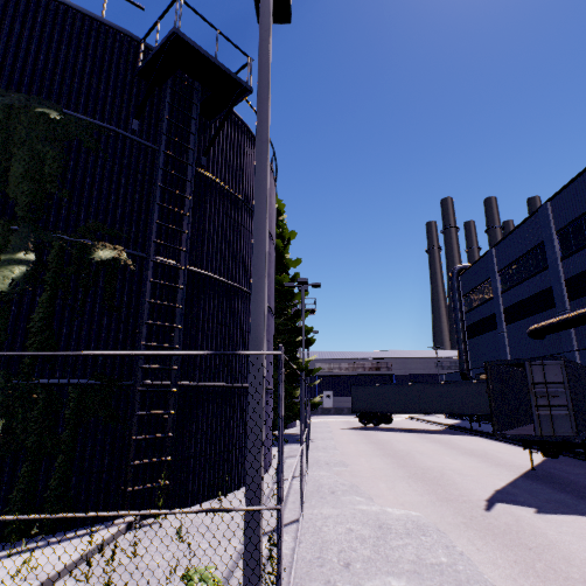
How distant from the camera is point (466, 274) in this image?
38.0m

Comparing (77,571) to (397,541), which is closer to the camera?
(77,571)

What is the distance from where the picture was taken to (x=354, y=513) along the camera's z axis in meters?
8.40

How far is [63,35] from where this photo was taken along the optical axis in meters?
9.59

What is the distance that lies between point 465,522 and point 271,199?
42.8 feet

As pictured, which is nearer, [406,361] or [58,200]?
[58,200]

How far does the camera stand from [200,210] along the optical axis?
11159 millimetres

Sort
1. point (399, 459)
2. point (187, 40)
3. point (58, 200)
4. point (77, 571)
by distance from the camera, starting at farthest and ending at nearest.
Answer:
1. point (399, 459)
2. point (187, 40)
3. point (58, 200)
4. point (77, 571)

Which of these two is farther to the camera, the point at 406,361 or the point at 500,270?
the point at 406,361

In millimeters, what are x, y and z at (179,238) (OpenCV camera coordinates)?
(-3080, -1473, 10405)

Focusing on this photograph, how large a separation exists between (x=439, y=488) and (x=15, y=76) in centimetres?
1523

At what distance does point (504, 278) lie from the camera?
30413 millimetres

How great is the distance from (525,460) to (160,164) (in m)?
17.6

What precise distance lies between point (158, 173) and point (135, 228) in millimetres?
1546

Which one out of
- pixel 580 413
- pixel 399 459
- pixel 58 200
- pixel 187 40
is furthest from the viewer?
pixel 399 459

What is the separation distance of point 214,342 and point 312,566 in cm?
632

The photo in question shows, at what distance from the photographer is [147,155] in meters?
10.2

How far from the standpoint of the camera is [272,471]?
1354 centimetres

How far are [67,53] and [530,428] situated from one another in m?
17.7

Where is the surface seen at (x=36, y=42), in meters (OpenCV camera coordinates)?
(-6.00, -5.88, 9.26)

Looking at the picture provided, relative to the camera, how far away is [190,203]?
409 inches

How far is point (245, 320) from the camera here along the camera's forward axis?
40.6 ft

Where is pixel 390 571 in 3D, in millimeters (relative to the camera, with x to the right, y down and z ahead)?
(1488, 4240, 5531)
